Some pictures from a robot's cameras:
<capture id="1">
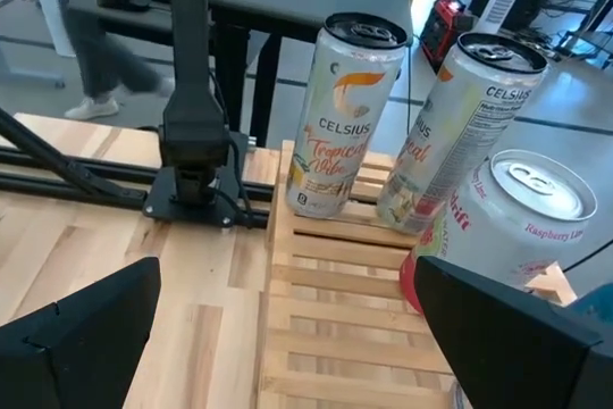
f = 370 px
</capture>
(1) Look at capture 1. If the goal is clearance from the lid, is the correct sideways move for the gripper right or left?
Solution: left
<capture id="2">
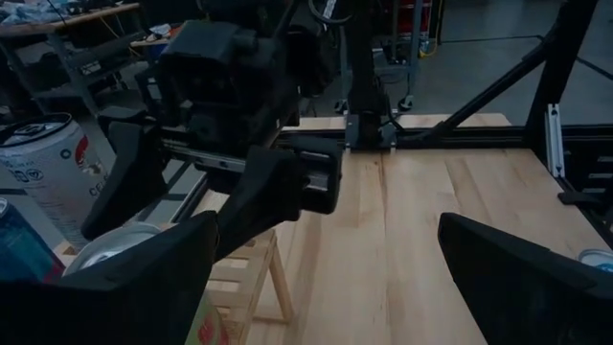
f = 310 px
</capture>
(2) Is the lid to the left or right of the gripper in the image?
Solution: left
